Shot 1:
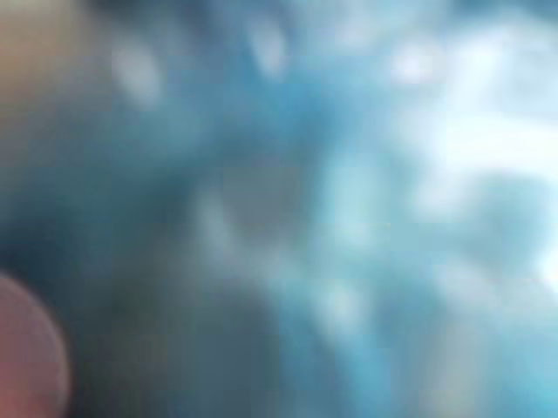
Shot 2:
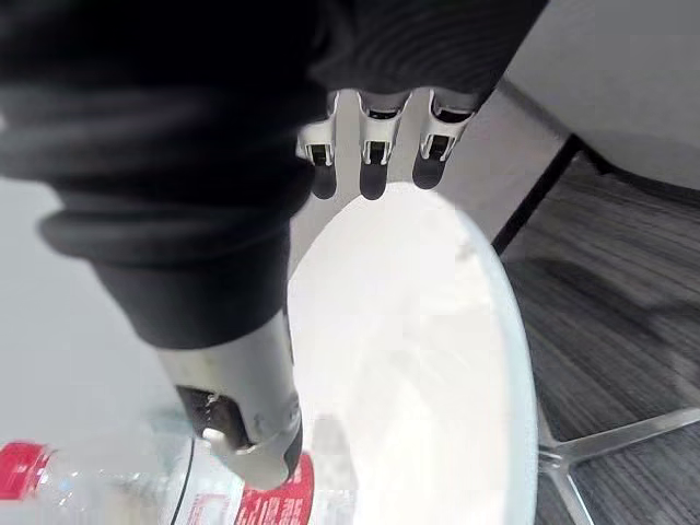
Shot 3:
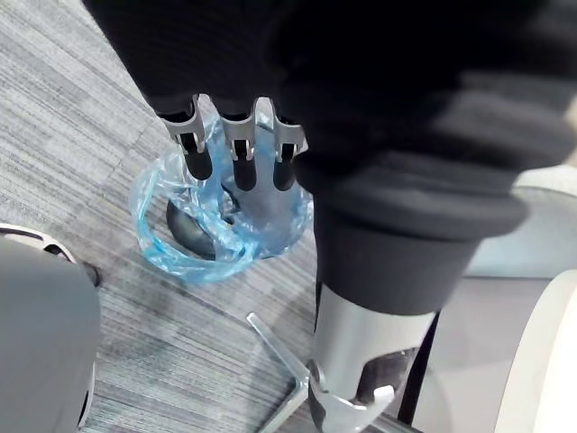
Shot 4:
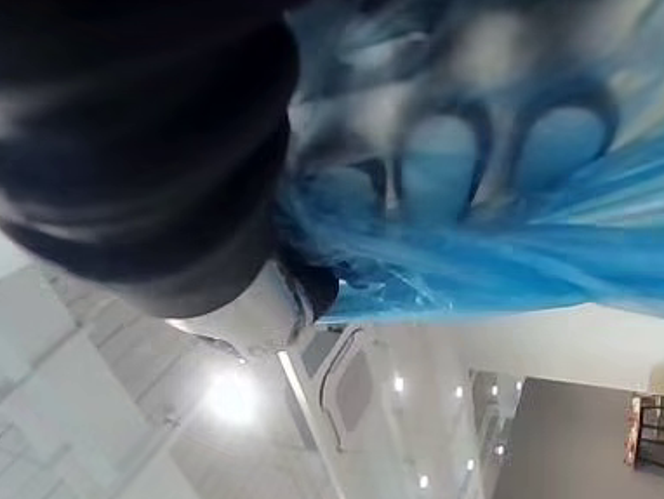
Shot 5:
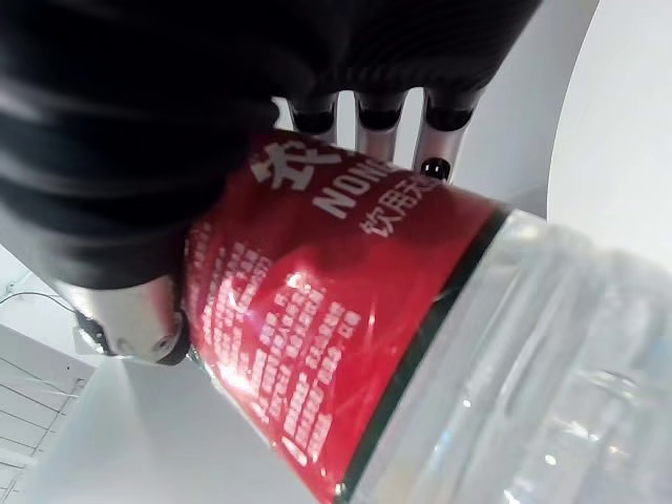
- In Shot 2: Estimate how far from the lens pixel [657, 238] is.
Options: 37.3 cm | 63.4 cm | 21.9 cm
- 63.4 cm
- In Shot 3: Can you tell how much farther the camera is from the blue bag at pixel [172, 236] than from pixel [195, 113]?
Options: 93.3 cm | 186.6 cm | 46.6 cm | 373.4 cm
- 46.6 cm
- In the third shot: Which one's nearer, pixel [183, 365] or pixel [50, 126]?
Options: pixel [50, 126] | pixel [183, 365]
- pixel [50, 126]
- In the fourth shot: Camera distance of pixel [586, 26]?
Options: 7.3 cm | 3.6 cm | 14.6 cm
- 7.3 cm
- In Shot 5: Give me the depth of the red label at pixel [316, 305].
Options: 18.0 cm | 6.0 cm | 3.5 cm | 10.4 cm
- 6.0 cm
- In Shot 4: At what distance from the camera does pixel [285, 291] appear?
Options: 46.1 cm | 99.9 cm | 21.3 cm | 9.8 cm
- 9.8 cm
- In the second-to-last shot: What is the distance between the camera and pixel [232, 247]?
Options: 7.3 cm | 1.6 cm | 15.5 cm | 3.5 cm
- 7.3 cm
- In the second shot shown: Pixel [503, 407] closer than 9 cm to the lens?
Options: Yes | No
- No
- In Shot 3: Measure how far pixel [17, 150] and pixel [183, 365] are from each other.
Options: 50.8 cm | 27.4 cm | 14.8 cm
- 50.8 cm
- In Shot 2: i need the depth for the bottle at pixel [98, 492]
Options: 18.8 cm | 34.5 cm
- 18.8 cm
